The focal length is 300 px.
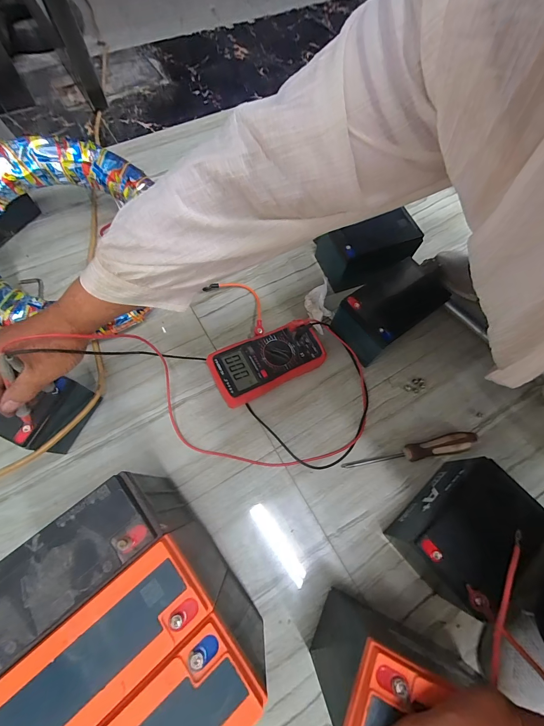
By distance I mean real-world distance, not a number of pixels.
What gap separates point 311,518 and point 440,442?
0.236 m

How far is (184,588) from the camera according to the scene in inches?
10.58

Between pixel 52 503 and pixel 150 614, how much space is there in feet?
0.945

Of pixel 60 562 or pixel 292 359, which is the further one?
pixel 292 359

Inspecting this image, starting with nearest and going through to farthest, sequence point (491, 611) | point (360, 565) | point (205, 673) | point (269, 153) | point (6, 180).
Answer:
point (269, 153), point (205, 673), point (491, 611), point (360, 565), point (6, 180)

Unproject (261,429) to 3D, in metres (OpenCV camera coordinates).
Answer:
(-0.017, 0.111, 0.501)

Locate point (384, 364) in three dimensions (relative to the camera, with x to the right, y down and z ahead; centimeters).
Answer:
(20.6, 0.3, 55.5)

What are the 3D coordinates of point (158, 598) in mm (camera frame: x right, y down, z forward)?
(-100, 208, 264)

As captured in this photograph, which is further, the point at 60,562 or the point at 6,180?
the point at 6,180

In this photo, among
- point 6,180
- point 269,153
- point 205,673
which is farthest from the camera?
point 6,180

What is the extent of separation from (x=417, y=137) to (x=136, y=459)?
1.663ft

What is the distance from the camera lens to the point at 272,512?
1.499 ft

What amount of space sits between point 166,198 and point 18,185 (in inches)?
21.34

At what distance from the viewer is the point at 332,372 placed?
544 mm

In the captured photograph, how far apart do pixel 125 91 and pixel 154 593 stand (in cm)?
116.4

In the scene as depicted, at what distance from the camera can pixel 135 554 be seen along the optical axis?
0.275 metres

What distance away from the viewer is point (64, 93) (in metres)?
0.810

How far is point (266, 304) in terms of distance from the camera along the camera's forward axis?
1.930 feet

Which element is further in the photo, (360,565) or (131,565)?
(360,565)

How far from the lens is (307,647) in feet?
1.308

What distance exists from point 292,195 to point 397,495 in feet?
1.508

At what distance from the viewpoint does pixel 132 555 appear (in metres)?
0.276

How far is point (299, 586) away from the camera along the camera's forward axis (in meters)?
0.423
